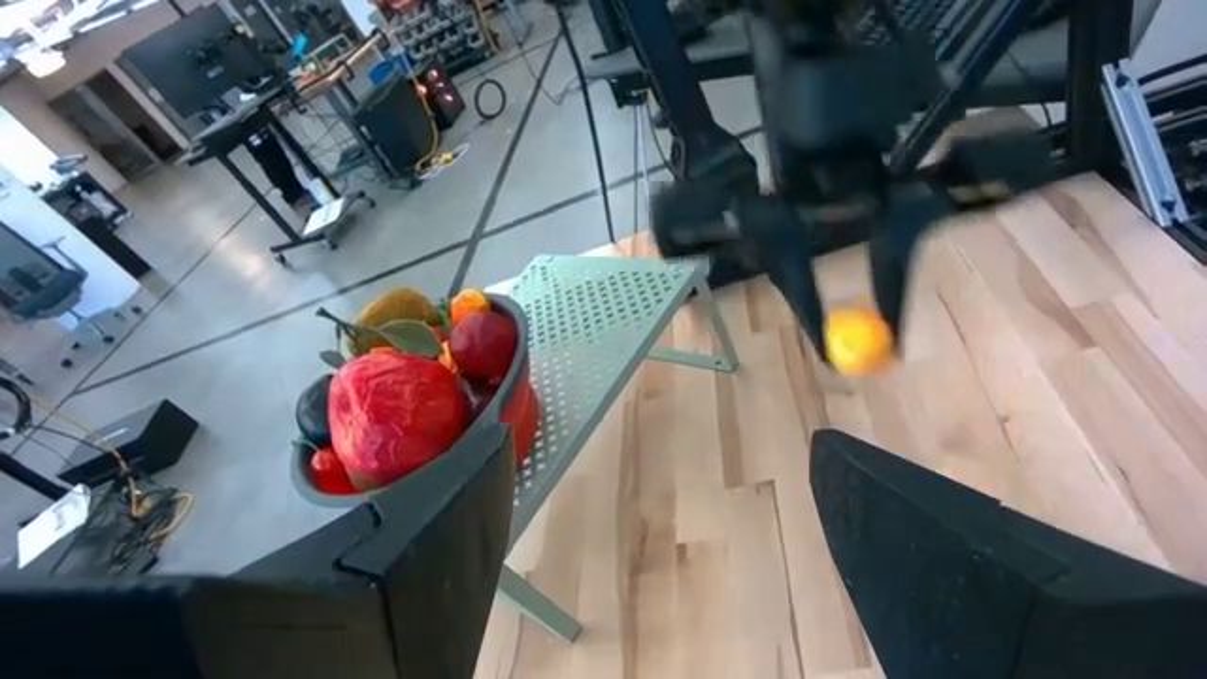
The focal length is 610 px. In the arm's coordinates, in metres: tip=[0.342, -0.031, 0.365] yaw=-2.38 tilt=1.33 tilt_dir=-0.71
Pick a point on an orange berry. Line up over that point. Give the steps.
Orange berry: pixel (859, 340)
Spot straight below the gripper: below the picture
Gap right in the picture ≈ 0.067 m
Gap up in the picture ≈ 0.156 m
Picture right, in the arm's axes = (cos(yaw), sin(yaw)) = (cos(-2.38), sin(-2.38)) = (-0.724, -0.690)
Picture up, in the arm's axes = (-sin(yaw), cos(yaw)) = (0.690, -0.724)
Move = gap right × picture right + gap up × picture up = 0.067 × (-0.724, -0.690) + 0.156 × (0.690, -0.724) = (0.059, -0.159) m
Goal = tip + move = (0.342, -0.031) + (0.059, -0.159) = (0.401, -0.190) m
Length of the move = √(0.059² + (-0.159)²) = 0.170 m
Lined up to begin with (within 0.02 m)? 0.170 ≥ 0.02, so no
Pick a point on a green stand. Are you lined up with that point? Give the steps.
Green stand: pixel (604, 349)
Spot straight below the gripper: below the picture
Gap right in the picture ≈ -0.096 m
Gap up in the picture ≈ 0.339 m
Picture right, in the arm's axes = (cos(yaw), sin(yaw)) = (cos(-2.38), sin(-2.38)) = (-0.724, -0.690)
Picture up, in the arm's axes = (-sin(yaw), cos(yaw)) = (0.690, -0.724)
Move = gap right × picture right + gap up × picture up = -0.096 × (-0.724, -0.690) + 0.339 × (0.690, -0.724) = (0.303, -0.179) m
Goal = tip + move = (0.342, -0.031) + (0.303, -0.179) = (0.645, -0.210) m
Length of the move = √(0.303² + (-0.179)²) = 0.352 m
Lined up (within 0.02 m)? 0.352 ≥ 0.02, so no
